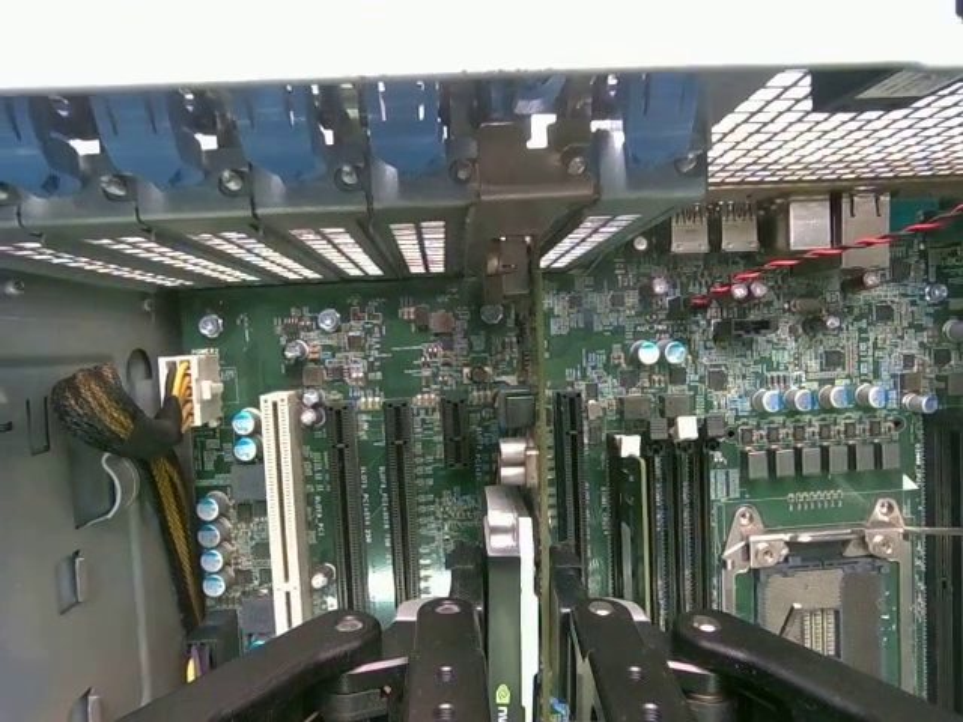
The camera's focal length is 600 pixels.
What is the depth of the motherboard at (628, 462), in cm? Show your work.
Physical span ≈ 27.5 cm
Opposite edges: (194, 462), (923, 462)
Span in the image = 923 - 194 = 729 px
Depth = focal length · physical span / span in the image = 600 · 27.5 / 729 = 22.6 cm
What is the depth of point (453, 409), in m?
0.21
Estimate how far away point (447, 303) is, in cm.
21.6
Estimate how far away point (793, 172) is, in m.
0.17
